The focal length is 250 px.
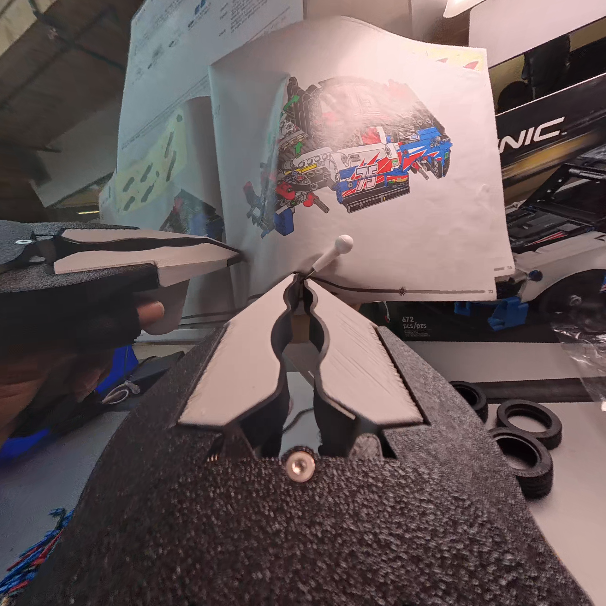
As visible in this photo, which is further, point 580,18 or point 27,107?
point 27,107

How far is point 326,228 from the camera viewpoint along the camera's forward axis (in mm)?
155

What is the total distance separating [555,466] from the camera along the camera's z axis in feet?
0.640

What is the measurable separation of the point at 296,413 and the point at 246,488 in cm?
28.7

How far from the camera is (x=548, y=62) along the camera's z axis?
23.2cm

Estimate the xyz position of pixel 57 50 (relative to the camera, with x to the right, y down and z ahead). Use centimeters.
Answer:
(-286.5, -295.4, 297.2)

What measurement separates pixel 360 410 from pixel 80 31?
4.685 m

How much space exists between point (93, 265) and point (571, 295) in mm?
423

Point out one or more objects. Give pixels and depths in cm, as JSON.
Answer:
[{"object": "white ball-headed pin", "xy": [342, 243], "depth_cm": 14.3}, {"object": "race car", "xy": [571, 261], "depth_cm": 26.2}]

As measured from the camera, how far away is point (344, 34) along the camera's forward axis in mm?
171

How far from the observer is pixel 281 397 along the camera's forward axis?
7.1cm

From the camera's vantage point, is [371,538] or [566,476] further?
[566,476]

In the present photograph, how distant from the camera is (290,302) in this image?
118 mm

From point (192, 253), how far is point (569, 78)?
0.363 m

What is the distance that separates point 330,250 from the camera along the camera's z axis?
0.148 meters

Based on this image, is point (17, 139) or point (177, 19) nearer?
point (177, 19)

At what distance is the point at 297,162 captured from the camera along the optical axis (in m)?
0.161

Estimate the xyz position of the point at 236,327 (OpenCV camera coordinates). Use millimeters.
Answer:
(-25, 9, 95)
